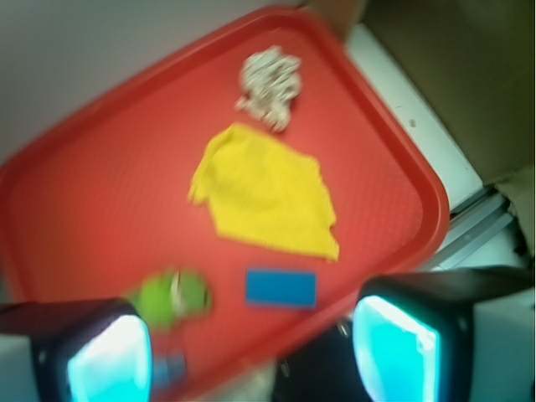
Prompt: Give me the range from the camera to the plush toy. I need it in millimeters. Roughly is fine. Say it as you would aloud.
Response: two hundred fifty-six millimetres

Prompt: Give me the range from the camera to the tray. I need it in millimeters. Roughly is fine. Say it as you would aloud.
Response: two hundred ninety-nine millimetres

Prompt: Give me the range from the camera to the paper. I need it in millimeters. Roughly is fine. Say it as you would aloud.
Response: two hundred eighty-seven millimetres

Prompt: Give me the range from the camera to the blue block. I need it in millimeters. Roughly is fine. Say it as you would aloud.
Response: two hundred sixty-four millimetres

Prompt: Give me the range from the camera to the sponge. I need it in millimeters. Roughly is fine. Say it as you would aloud.
Response: two hundred sixty millimetres

